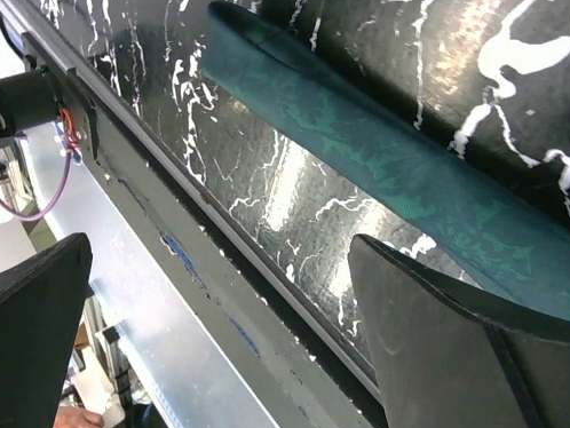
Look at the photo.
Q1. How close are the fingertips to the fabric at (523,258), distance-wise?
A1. 9.8 centimetres.

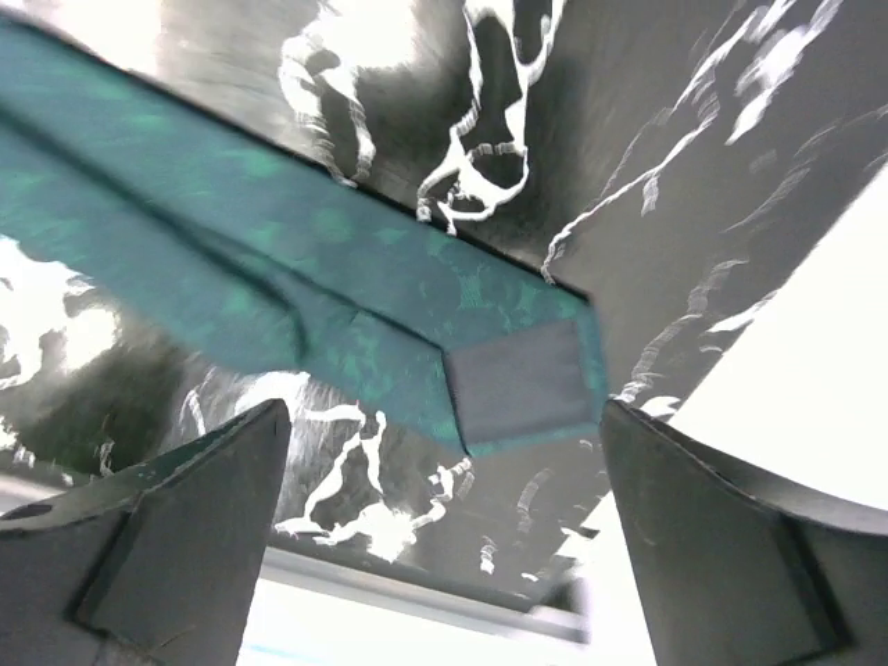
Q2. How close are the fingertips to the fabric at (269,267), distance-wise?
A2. 8.2 centimetres.

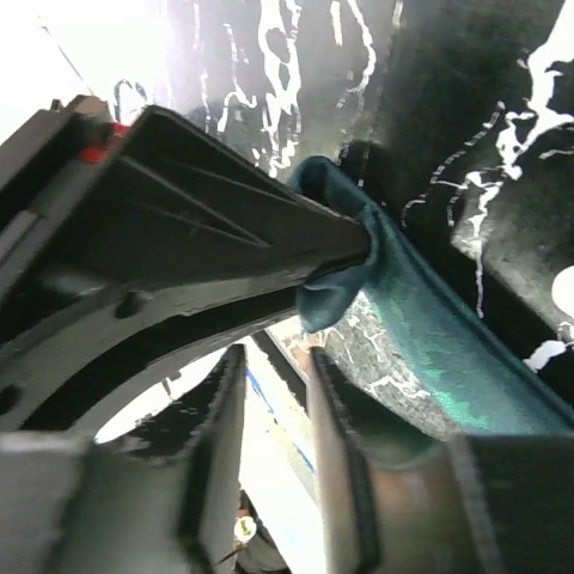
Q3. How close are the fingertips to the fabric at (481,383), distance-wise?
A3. 6.2 centimetres.

